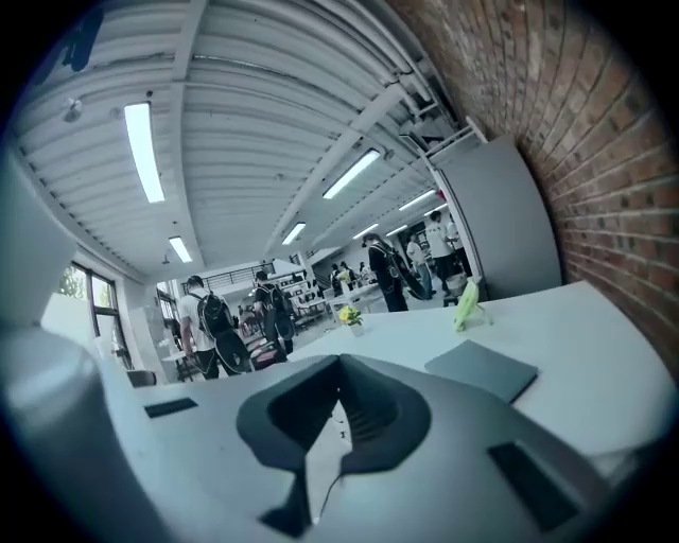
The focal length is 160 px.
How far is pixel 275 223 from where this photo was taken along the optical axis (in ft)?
12.579

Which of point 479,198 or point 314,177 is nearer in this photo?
point 479,198

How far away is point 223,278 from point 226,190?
10.091 feet

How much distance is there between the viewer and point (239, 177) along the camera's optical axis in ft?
6.550

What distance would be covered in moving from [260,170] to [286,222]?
64.83 inches

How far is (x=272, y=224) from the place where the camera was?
380.9 centimetres

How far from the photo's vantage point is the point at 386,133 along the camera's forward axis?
2.070 meters

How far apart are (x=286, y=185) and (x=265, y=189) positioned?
0.393m

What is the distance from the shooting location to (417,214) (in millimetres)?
4271

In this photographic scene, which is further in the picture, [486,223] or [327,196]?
[327,196]

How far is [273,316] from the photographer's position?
181.1 centimetres

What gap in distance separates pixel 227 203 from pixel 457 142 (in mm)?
3400

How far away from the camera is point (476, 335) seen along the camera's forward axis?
1.289 ft

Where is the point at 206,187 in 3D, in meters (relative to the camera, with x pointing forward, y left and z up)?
(1.811, 1.989, 1.288)

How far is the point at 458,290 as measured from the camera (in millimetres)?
2267

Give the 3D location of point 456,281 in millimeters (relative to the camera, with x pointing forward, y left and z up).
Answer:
(2285, -1898, -130)

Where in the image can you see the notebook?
(482,369)

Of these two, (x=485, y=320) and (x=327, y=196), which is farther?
(x=327, y=196)
